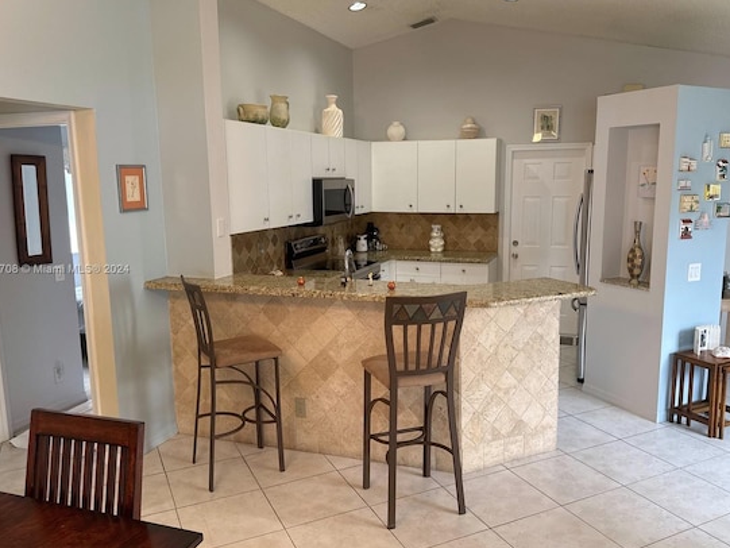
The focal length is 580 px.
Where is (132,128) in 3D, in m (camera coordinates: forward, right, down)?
(3.53, -1.39, -0.87)

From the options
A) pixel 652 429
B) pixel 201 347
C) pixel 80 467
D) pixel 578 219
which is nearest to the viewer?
pixel 80 467

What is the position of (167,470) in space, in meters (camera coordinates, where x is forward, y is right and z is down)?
(3.46, -1.15, 1.15)

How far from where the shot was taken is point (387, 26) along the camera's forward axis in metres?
5.77

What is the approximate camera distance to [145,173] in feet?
11.9

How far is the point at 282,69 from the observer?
500 centimetres

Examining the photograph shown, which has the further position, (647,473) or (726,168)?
(726,168)

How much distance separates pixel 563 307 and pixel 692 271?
201 centimetres

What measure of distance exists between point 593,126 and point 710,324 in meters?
2.37

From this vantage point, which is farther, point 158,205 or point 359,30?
point 359,30

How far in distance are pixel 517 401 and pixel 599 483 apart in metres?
0.62

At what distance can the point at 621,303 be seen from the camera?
4228 millimetres

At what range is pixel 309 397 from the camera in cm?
360

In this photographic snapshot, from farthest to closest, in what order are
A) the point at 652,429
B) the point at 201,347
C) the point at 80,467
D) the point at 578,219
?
the point at 578,219 → the point at 652,429 → the point at 201,347 → the point at 80,467

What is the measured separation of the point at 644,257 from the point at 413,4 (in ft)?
9.83

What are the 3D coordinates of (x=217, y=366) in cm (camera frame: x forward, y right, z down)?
(320, -80, 50)

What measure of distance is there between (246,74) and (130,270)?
6.11 feet

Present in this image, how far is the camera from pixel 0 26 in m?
2.66

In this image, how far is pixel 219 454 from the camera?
367 cm

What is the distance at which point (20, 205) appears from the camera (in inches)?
160

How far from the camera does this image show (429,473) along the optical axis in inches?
131

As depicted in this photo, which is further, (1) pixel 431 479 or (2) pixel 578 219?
(2) pixel 578 219

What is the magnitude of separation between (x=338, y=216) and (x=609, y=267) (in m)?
2.31
